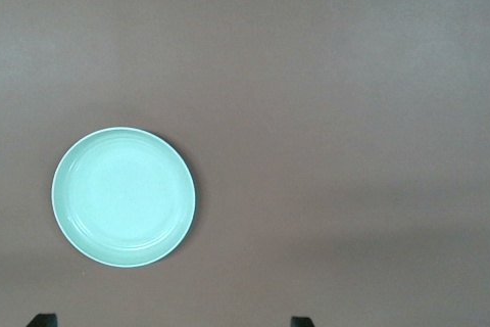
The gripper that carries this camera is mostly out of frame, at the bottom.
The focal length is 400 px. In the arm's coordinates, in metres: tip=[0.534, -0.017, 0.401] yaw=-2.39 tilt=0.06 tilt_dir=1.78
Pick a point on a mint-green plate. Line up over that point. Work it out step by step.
Mint-green plate: pixel (123, 187)
Spot straight below the gripper: (202, 175)
Error right in the picture ≈ -0.113 m
Error up in the picture ≈ -0.015 m
Picture right, in the arm's axes = (cos(yaw), sin(yaw)) = (cos(-2.39), sin(-2.39)) = (-0.731, -0.683)
Picture up, in the arm's axes = (-sin(yaw), cos(yaw)) = (0.683, -0.731)
Move = error right * picture right + error up * picture up = -0.113 * (-0.731, -0.683) + (-0.015) * (0.683, -0.731) = (0.072, 0.088) m
Goal = tip + move = (0.534, -0.017) + (0.072, 0.088) = (0.606, 0.071) m
Length of the move = sqrt(0.072^2 + 0.088^2) = 0.114 m
Lined up to begin with (within 0.02 m)? 0.114 >= 0.02, so no
